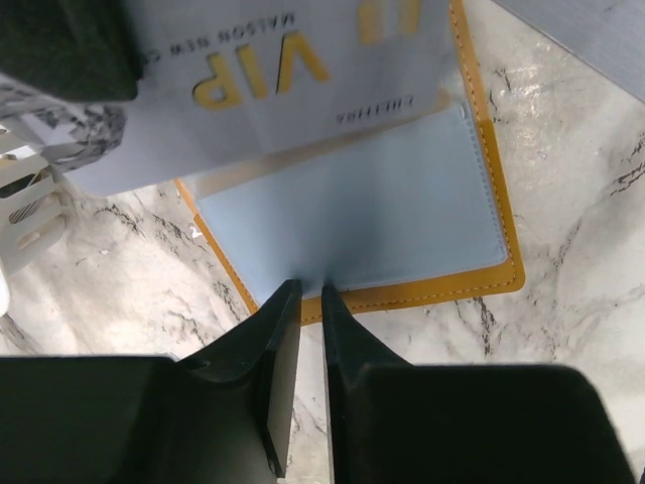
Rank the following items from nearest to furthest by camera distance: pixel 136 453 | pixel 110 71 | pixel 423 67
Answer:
pixel 136 453
pixel 110 71
pixel 423 67

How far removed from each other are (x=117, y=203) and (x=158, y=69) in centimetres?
9.9

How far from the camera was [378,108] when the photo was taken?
0.092 m

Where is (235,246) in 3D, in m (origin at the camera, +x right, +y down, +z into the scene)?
(-0.033, 0.000, 0.147)

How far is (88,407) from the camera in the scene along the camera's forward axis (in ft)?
0.101

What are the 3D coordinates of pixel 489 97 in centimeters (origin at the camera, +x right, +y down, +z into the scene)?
(4.7, -4.3, 11.3)

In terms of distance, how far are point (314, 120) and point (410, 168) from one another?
0.044 metres

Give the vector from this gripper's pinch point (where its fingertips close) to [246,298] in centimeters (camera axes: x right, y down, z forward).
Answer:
(-2.6, 0.3, 1.3)

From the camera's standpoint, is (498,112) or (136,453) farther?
(498,112)

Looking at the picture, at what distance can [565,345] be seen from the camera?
0.149 m

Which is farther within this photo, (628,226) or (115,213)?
(115,213)

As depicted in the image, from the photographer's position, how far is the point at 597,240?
0.127m

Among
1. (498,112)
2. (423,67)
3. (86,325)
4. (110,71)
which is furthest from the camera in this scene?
(86,325)

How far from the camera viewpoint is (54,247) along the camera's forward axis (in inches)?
6.66

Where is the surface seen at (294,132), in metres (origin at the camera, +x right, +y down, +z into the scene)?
(-0.007, -0.026, 0.090)

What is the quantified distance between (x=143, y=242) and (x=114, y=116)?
0.094 m

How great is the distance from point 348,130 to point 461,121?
4.0cm

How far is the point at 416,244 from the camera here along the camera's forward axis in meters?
0.135

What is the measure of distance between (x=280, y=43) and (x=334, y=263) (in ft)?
0.276

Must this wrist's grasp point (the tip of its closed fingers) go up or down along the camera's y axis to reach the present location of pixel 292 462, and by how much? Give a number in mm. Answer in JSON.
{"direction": "down", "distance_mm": 99}

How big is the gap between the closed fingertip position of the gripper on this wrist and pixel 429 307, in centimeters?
4.7

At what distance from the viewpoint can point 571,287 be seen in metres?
0.137

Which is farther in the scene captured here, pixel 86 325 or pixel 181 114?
pixel 86 325

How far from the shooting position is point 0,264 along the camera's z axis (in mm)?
122

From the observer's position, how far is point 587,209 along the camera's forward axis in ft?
0.404

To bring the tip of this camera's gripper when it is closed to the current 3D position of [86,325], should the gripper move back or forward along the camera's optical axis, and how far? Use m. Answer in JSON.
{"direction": "forward", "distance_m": 0.041}

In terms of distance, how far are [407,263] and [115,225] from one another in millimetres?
116
